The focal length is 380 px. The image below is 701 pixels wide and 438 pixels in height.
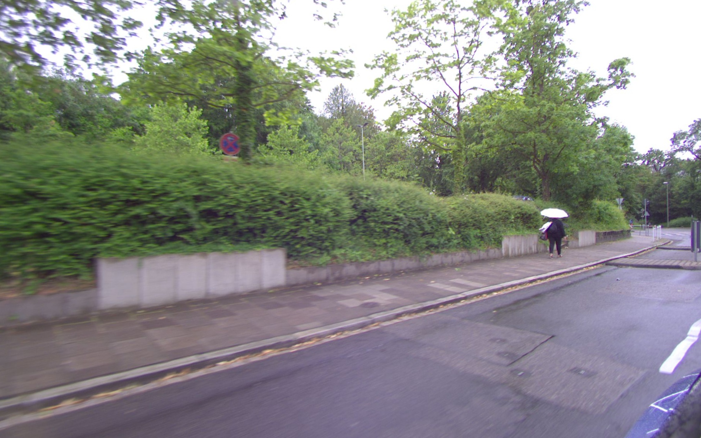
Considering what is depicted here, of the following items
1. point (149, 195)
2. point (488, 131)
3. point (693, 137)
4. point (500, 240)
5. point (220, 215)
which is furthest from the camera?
point (693, 137)

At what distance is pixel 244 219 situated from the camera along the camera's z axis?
6902 mm

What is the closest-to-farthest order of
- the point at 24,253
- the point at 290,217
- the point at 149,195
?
the point at 24,253
the point at 149,195
the point at 290,217

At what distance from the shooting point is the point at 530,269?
10297 millimetres

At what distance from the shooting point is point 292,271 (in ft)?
24.3

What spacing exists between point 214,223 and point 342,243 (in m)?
3.11

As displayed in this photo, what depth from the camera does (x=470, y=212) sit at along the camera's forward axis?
39.0ft

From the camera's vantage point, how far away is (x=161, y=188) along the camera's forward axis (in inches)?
232

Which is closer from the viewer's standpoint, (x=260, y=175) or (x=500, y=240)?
(x=260, y=175)

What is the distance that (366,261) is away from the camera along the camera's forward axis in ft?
28.5

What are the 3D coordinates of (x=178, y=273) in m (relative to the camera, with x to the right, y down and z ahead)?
(-2.67, 0.81, 6.02)

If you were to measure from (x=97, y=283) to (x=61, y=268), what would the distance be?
50cm

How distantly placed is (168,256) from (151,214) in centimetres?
67

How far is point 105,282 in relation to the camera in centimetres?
536

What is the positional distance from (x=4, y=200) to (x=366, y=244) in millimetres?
6574

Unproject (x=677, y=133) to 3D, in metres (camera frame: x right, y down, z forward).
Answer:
(61.61, -15.39, 71.79)

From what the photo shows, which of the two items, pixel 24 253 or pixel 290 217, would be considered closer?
pixel 24 253

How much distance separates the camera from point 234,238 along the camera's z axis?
708 centimetres

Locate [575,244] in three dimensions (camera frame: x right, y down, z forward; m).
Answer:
(10.46, 1.12, 17.84)

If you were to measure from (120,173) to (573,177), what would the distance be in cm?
2289

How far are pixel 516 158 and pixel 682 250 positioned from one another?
53.9ft

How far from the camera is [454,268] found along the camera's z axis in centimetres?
987

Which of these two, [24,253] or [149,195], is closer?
[24,253]
